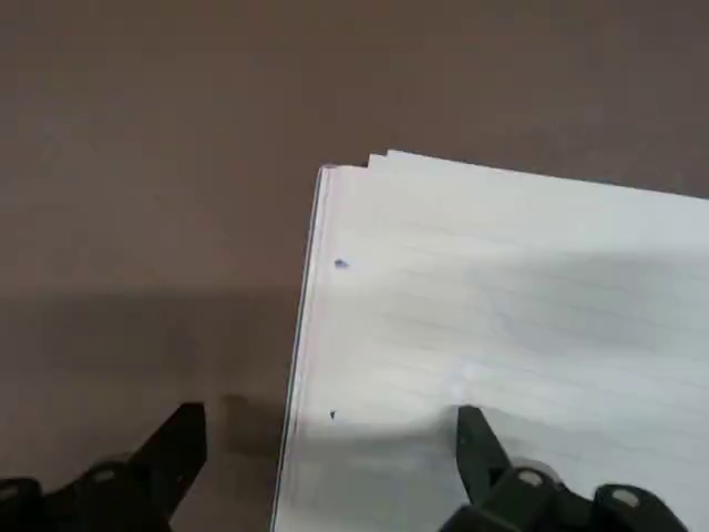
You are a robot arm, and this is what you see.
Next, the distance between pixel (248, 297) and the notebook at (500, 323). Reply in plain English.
8.8 centimetres or so.
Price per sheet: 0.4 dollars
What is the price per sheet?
0.4 dollars
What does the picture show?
A black two-fingered gripper is over an open notebook with white lined pages on a plain brown surface.
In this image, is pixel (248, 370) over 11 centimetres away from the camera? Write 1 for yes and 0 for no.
1
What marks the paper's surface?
It has faint ruled lines and a couple of small dark blue specks.
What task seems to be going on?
Possibly turning a page
